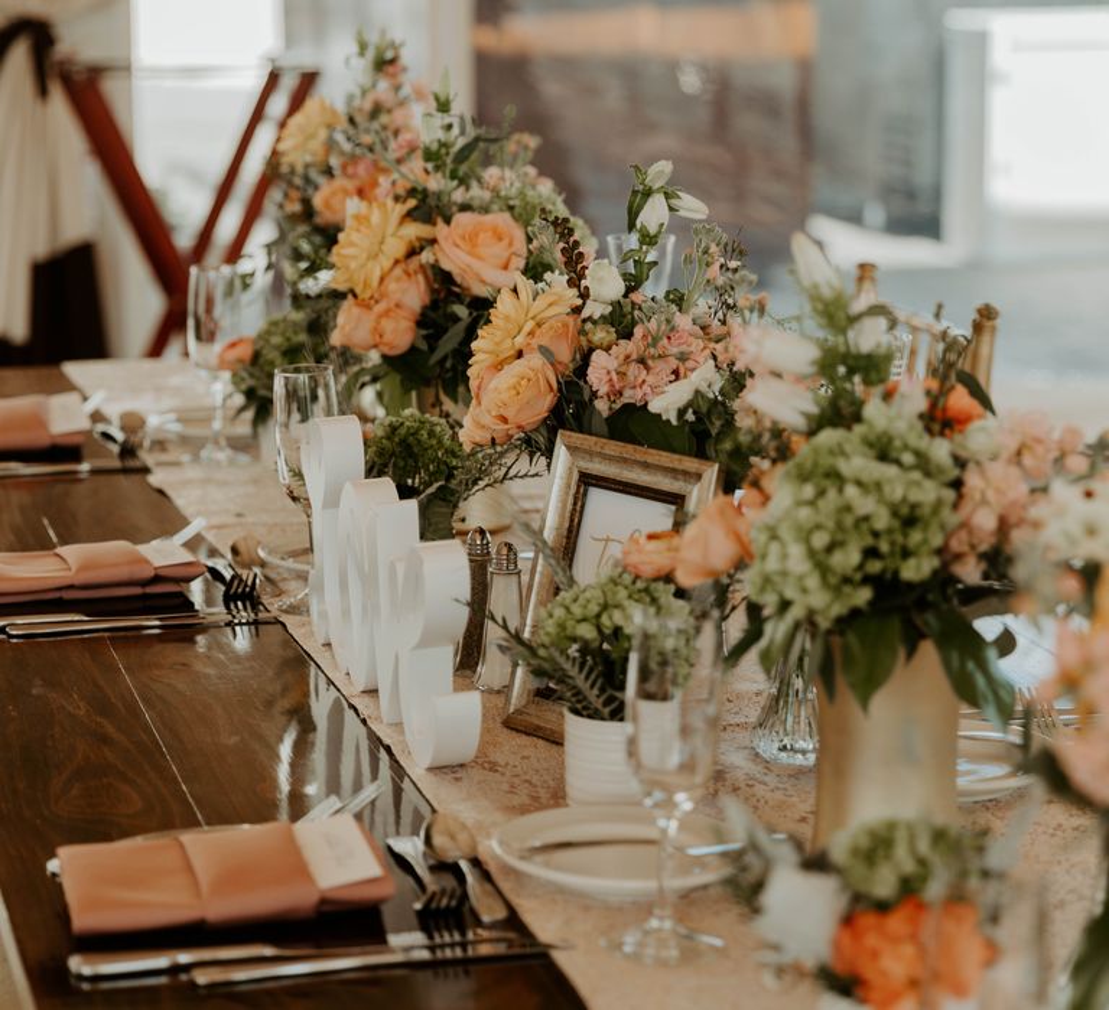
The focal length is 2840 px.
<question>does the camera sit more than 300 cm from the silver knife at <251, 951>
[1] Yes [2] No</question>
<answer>2</answer>
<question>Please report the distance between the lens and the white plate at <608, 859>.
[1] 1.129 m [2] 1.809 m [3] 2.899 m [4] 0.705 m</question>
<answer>2</answer>
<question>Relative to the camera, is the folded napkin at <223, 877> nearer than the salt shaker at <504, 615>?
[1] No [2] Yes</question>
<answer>2</answer>
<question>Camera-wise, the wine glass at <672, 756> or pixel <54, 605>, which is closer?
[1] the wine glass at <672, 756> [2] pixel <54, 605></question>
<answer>1</answer>
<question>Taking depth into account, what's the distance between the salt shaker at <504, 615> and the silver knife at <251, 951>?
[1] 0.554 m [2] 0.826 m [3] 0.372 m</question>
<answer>1</answer>
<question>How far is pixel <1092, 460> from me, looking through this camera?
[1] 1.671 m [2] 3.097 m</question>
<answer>1</answer>
